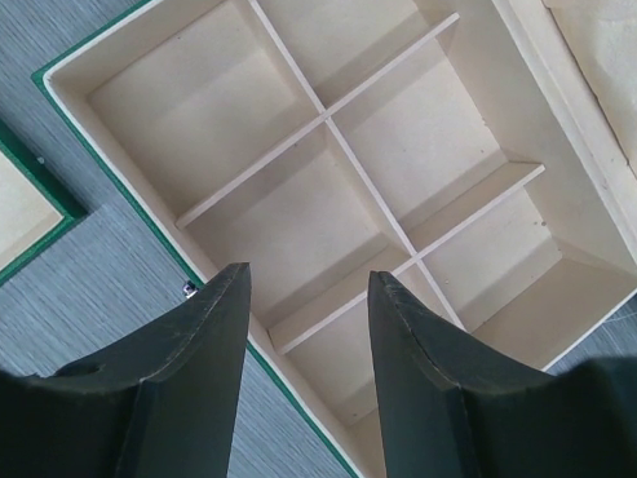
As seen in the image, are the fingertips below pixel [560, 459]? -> No.
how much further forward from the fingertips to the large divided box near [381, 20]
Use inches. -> Around 6.2 inches to go.
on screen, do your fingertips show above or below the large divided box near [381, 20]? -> In the image, the fingertips are below the large divided box near [381, 20].
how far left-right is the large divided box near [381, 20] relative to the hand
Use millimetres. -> 35 millimetres right to line up with the large divided box near [381, 20].
